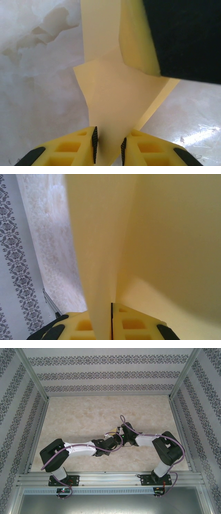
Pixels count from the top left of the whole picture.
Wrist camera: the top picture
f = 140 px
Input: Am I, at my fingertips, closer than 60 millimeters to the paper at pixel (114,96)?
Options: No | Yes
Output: Yes
